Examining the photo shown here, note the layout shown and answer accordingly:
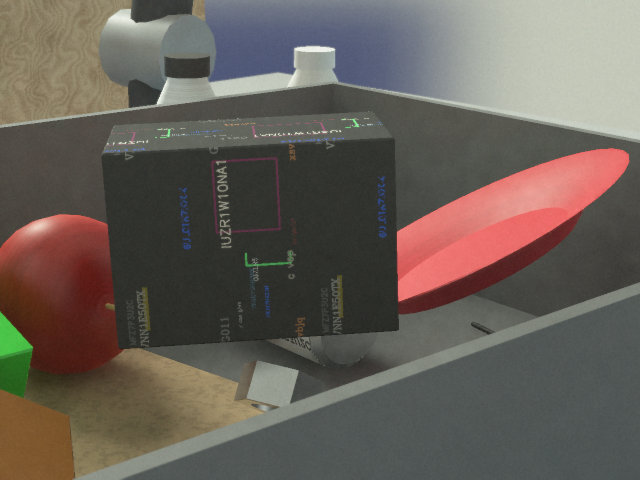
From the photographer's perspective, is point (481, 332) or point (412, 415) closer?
point (412, 415)

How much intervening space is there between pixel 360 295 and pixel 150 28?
56.1cm

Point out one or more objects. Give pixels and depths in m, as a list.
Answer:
- plate [498, 228]: 0.621 m

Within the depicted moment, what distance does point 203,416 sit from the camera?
0.544m

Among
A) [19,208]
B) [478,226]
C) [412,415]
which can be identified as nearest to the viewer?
[412,415]

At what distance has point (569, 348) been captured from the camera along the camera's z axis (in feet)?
1.310

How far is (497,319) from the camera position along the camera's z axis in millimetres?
732

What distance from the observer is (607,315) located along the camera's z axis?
41.0cm

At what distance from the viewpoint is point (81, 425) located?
1.749 ft

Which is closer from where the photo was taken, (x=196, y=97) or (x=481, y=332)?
(x=481, y=332)

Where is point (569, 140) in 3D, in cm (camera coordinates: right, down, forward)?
(14.2, -5.7, 69.6)

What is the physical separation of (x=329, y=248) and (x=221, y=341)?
0.058 metres

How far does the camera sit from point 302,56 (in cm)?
88.8

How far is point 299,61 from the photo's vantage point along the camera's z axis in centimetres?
89.1

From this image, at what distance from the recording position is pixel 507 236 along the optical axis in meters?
0.596

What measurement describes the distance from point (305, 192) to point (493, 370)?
0.138 metres

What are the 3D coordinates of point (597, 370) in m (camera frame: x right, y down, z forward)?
(0.094, 0.044, 0.413)

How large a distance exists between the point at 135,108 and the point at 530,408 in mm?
413
